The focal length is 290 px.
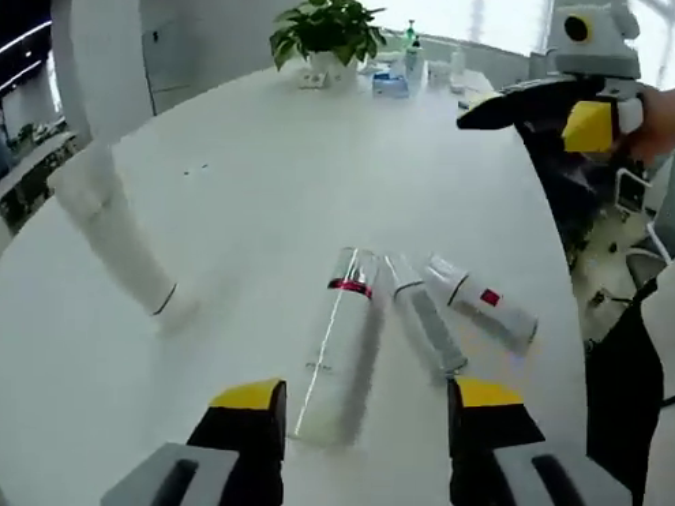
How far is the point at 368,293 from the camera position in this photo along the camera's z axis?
0.749 feet

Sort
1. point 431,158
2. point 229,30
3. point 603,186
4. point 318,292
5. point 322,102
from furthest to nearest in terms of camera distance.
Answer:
point 229,30 > point 603,186 > point 322,102 > point 431,158 > point 318,292

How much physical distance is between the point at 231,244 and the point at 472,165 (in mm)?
397

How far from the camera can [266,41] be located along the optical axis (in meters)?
2.032

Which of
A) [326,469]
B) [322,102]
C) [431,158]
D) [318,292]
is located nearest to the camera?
[326,469]

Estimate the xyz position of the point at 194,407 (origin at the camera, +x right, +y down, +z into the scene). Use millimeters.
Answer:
(-120, 125, 191)

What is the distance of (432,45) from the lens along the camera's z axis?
5.442ft

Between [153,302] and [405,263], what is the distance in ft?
0.759

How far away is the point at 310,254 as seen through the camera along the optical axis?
30.6cm

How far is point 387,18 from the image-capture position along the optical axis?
166.6cm

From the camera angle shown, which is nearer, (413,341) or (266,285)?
(413,341)

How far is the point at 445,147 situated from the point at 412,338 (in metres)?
0.394

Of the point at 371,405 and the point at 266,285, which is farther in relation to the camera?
the point at 266,285

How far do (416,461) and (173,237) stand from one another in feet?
1.183

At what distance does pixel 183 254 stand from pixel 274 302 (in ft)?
0.468

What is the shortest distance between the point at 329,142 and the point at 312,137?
0.138 ft

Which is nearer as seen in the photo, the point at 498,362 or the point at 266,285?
the point at 498,362

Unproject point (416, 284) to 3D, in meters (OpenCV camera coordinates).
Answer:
(0.066, 0.027, 0.235)

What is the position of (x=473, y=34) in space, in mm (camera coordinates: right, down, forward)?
(975, -1641, 1511)

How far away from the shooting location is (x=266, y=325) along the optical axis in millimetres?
247

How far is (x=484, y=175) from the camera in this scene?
416mm

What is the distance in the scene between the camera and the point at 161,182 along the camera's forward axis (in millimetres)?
442

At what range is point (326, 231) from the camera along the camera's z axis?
1.083 ft
